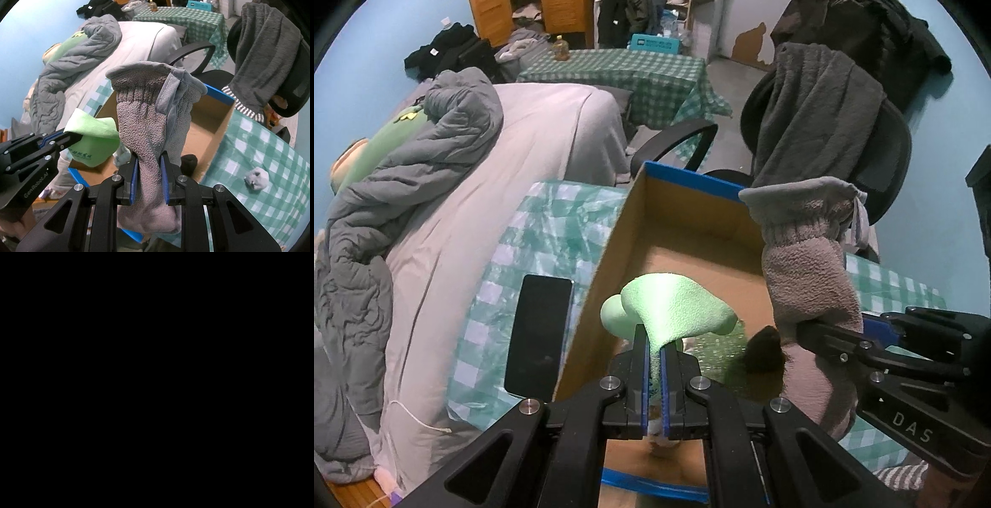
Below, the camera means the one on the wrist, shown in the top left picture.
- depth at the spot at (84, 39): 0.862 meters
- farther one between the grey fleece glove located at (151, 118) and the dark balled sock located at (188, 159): The dark balled sock
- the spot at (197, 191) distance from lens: 0.063 meters
